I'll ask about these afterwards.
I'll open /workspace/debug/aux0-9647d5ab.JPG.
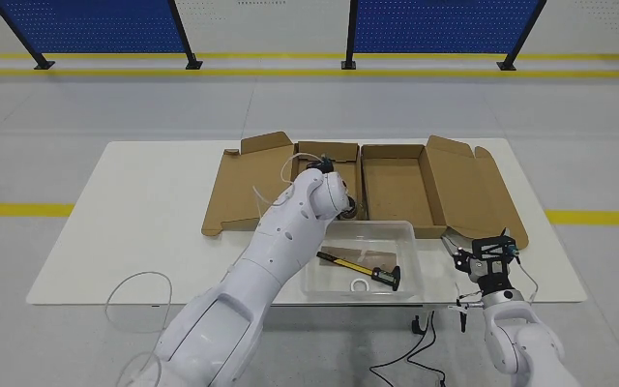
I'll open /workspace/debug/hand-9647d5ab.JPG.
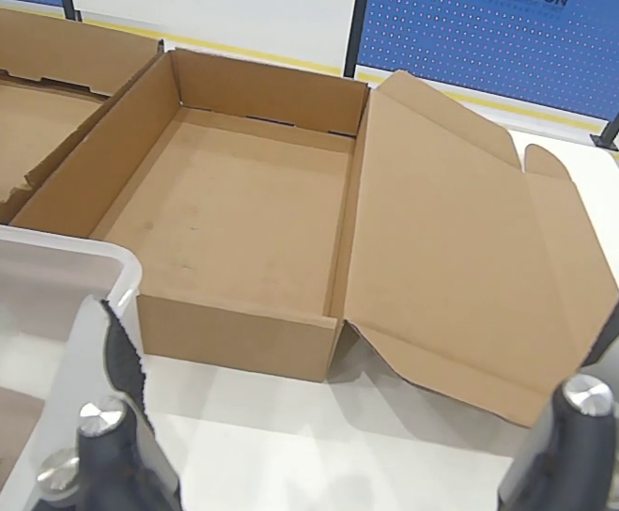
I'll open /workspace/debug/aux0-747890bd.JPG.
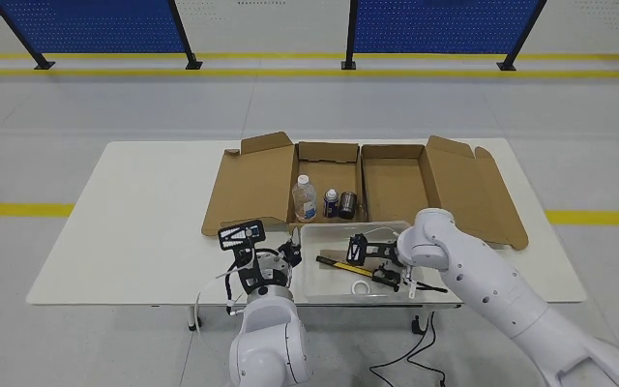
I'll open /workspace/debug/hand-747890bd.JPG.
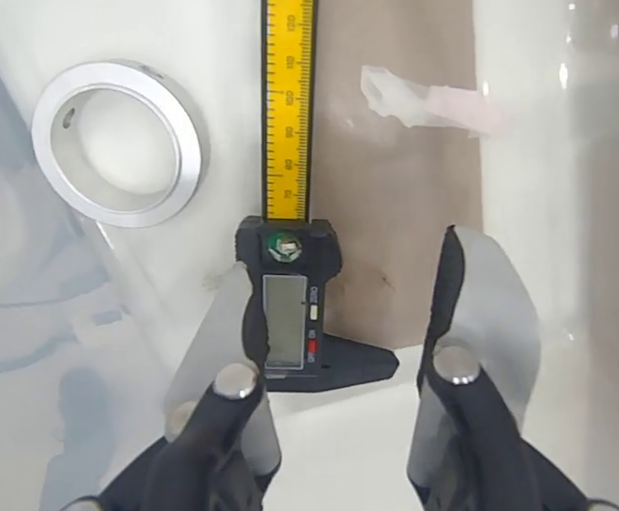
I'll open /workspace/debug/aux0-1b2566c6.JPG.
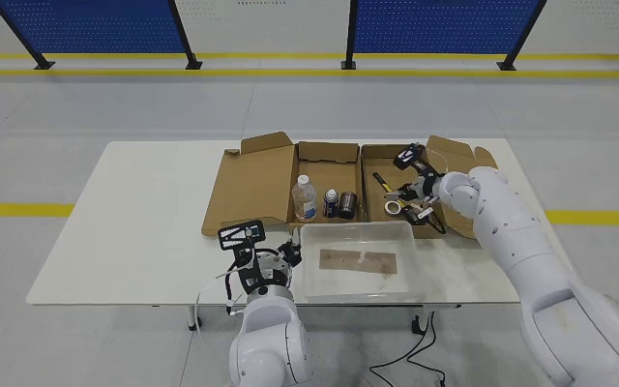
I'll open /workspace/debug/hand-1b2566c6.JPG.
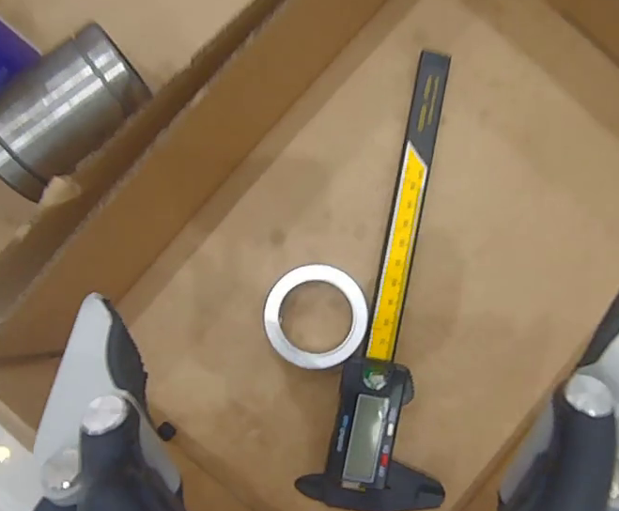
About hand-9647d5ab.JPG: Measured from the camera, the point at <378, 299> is 27.7 cm away.
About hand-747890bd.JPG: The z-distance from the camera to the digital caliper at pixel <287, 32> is 12.7 cm.
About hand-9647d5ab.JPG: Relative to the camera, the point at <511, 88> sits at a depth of 231.8 cm.
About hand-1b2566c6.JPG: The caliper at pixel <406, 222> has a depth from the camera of 22.3 cm.
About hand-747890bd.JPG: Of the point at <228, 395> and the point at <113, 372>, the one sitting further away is the point at <113, 372>.
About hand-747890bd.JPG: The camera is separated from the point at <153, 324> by 17.5 cm.
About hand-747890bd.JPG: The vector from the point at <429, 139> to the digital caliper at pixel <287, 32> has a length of 5.5 cm.
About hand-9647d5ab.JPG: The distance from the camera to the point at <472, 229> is 37.5 cm.
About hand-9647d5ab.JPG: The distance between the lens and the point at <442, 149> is 44.5 cm.
